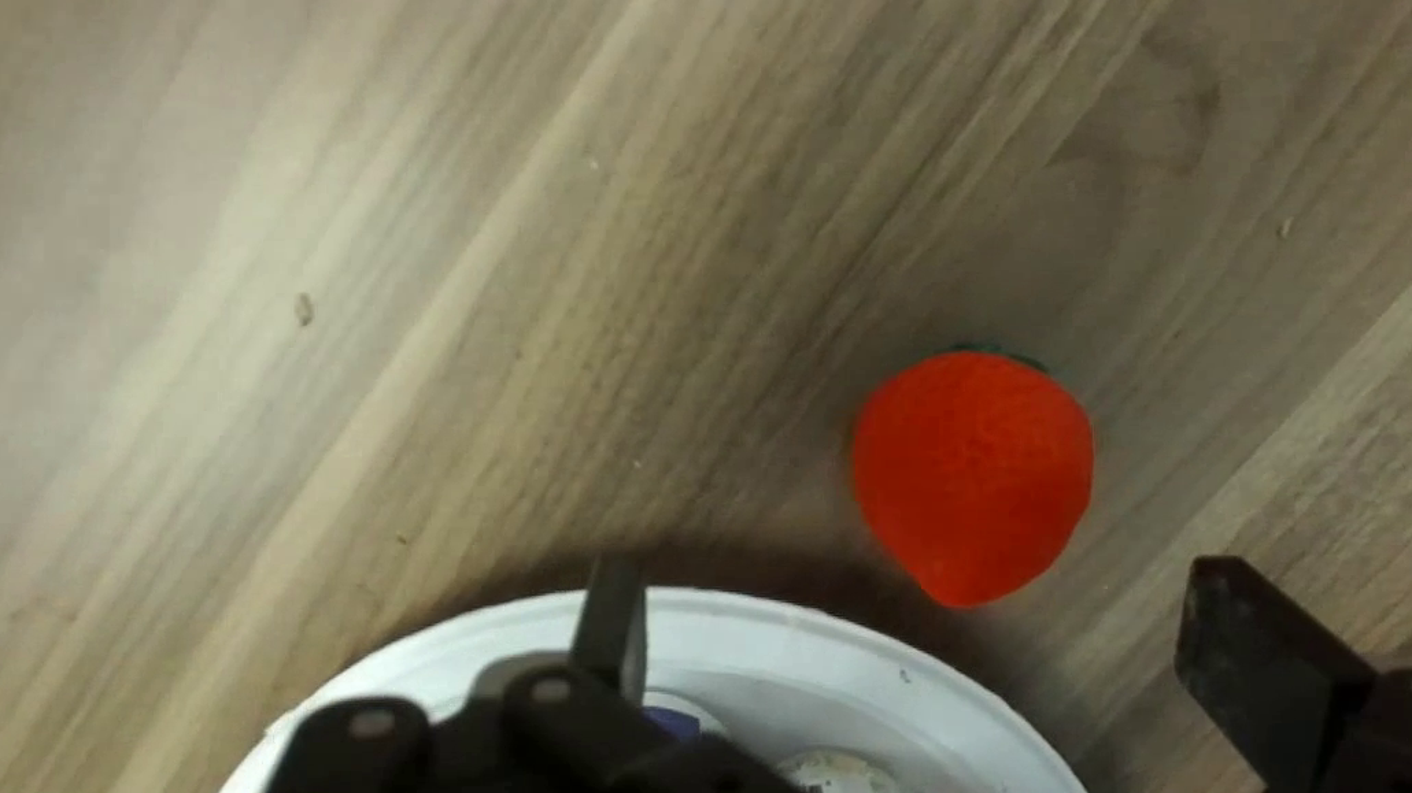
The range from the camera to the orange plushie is 17.2cm.
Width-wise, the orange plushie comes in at 4.4cm.
